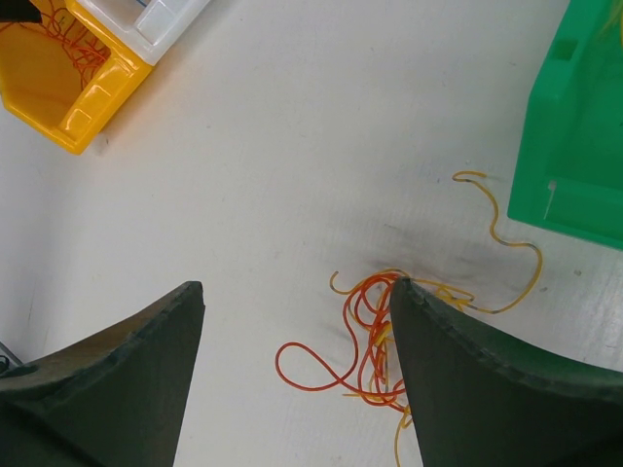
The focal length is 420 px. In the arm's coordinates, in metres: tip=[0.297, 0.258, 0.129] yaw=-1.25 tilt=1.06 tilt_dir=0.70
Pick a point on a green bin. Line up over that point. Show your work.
Green bin: pixel (608, 146)
Going straight down, the gripper lands at: (407, 277)
Offset right in the picture ≈ 0.098 m
Offset up in the picture ≈ 0.062 m
Picture right, in the arm's axes = (cos(yaw), sin(yaw)) = (cos(-1.25), sin(-1.25)) = (0.315, -0.949)
Picture up, in the arm's axes = (-sin(yaw), cos(yaw)) = (0.949, 0.315)
Move = offset right × picture right + offset up × picture up = 0.098 × (0.315, -0.949) + 0.062 × (0.949, 0.315) = (0.090, -0.073) m
Goal = tip + move = (0.297, 0.258) + (0.090, -0.073) = (0.387, 0.185) m
Length of the move = √(0.090² + (-0.073)²) = 0.116 m
Lined up before the move (within 0.02 m)? 0.116 ≥ 0.02, so no
